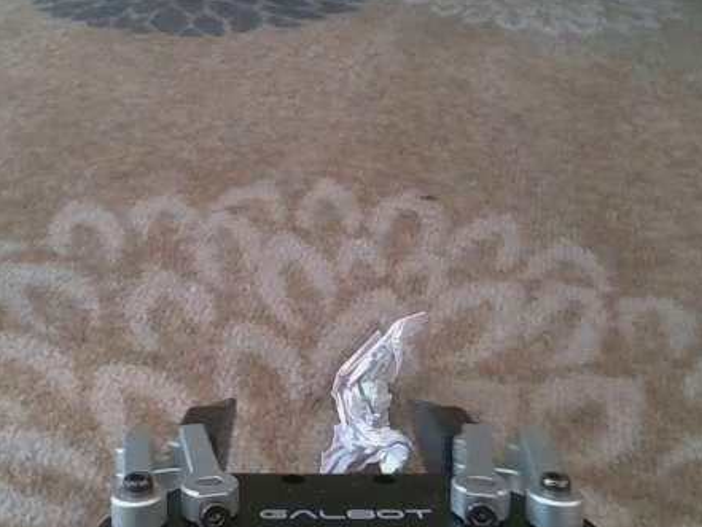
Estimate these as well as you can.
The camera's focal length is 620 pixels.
Question: I need to know: is the crumpled silvery scrap at (370,392) over 50 centimetres from the camera?
a) No
b) Yes
Answer: a

Question: How far away does pixel (268,123) sit from the point where this was shot?
a) 16 centimetres
b) 67 centimetres
c) 41 centimetres
d) 26 centimetres
Answer: c

Question: With pixel (290,166) as zero, what's the depth of pixel (634,15)?
a) 16 centimetres
b) 41 centimetres
c) 10 centimetres
d) 25 centimetres
Answer: d

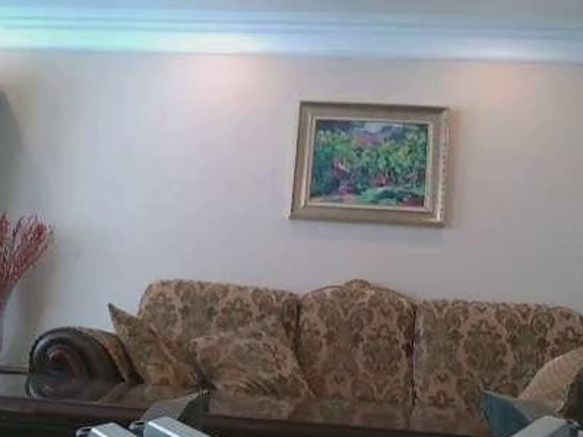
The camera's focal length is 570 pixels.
Question: I need to know: is the gilt-framed landscape painting at (371,160) over 800 centimetres from the camera?
a) No
b) Yes
Answer: a

Question: How far away does pixel (211,78) sit from the point where this was shot?
a) 71 centimetres
b) 119 centimetres
c) 199 centimetres
d) 334 centimetres
Answer: d

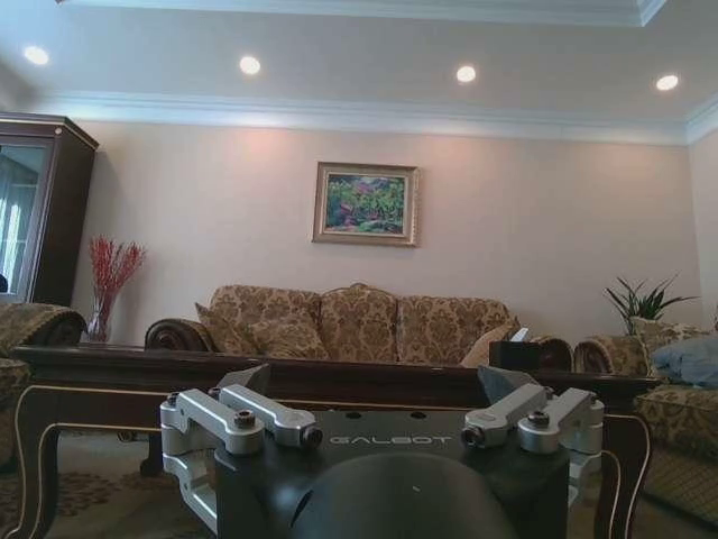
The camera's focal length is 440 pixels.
Question: I need to know: is the sofa at (359,323) over 600 centimetres from the camera?
a) Yes
b) No
Answer: b

Question: How far away does the table at (136,376) sit from the point where this was shot?
a) 117 centimetres
b) 245 centimetres
Answer: a

